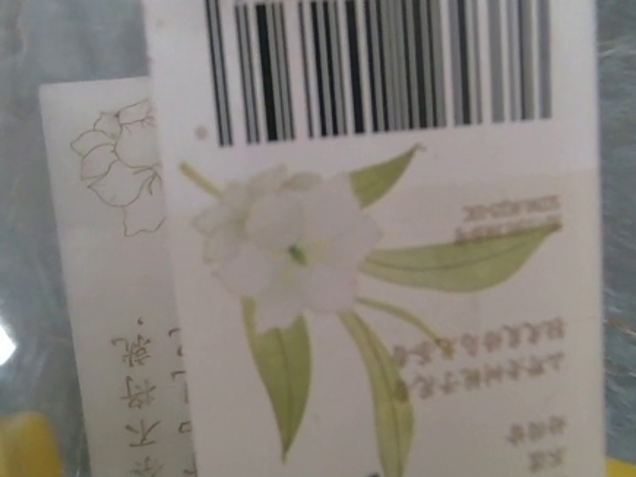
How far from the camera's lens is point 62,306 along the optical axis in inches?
4.37

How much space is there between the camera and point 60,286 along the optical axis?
0.111 metres

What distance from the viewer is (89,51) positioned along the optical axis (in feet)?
0.375

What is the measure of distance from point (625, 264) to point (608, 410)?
3.2 centimetres

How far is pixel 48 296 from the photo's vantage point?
0.111 metres

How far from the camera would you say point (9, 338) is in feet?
0.358

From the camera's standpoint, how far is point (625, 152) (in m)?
0.134

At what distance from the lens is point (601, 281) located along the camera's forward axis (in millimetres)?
132

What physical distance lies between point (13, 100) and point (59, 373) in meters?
0.056

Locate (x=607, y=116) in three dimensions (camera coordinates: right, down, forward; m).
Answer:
(0.064, -0.027, 0.133)

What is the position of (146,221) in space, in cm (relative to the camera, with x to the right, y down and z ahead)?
(-3.1, -0.3, 10.2)

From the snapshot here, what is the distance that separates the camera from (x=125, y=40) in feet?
0.379
